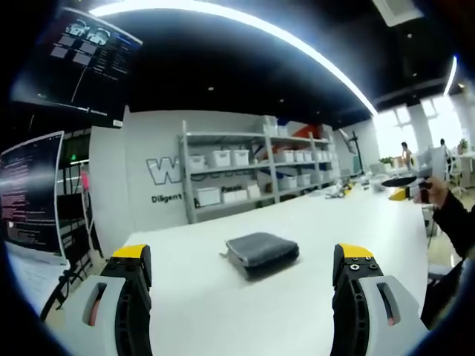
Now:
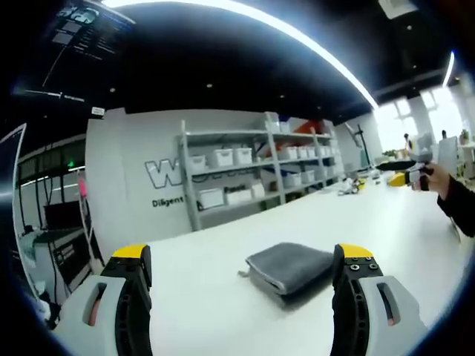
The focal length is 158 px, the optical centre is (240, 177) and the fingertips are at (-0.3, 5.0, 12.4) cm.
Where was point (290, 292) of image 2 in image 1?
[252, 265]
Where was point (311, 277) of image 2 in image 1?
[273, 256]
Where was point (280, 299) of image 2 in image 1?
[246, 271]
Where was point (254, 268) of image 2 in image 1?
[231, 249]
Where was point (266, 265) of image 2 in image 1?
[240, 246]
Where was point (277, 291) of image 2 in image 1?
[242, 263]
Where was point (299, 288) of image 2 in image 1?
[261, 263]
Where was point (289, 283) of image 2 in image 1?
[252, 258]
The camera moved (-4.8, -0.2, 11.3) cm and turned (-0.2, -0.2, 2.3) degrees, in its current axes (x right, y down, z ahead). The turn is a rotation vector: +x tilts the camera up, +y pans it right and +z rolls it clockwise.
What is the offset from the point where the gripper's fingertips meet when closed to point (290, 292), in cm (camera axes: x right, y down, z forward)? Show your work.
Same point in image 1: (252, 265)
Lens distortion: too large to triangulate
Estimated depth ≈ 21.6 cm
Right of the camera ≈ 8.9 cm
Down from the camera ≈ 20.3 cm
Offset = (right, down, depth) − fingertips = (8.9, 20.3, 21.6) − (-0.3, 5.0, 12.4) = (9.2, 15.3, 9.2) cm
Is that point where the fingertips would close? no
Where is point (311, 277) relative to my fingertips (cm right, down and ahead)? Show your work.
Same point in image 1: (273, 256)
Lens distortion: too large to triangulate
Estimated depth ≈ 24.1 cm
Right of the camera ≈ 13.9 cm
Down from the camera ≈ 19.6 cm
Offset = (right, down, depth) − fingertips = (13.9, 19.6, 24.1) − (-0.3, 5.0, 12.4) = (14.2, 14.6, 11.7) cm
Is that point where the fingertips would close? no
